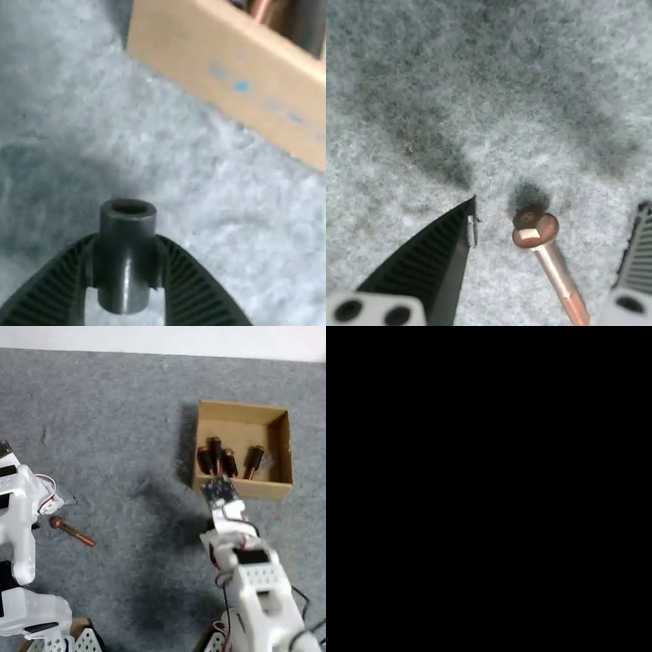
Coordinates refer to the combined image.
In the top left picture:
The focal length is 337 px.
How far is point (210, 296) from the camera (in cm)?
9.3
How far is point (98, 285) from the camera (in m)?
0.113
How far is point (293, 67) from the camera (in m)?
0.100
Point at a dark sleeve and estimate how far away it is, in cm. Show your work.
Location: (129, 225)
Endpoints: (126, 199), (126, 313)
Apparent size = 313 - 199 = 114 px
Physical size ~ 3.8 cm
Distance from the camera = focal length * physical size / apparent size = 337 * 3.8 / 114 = 11.2 cm
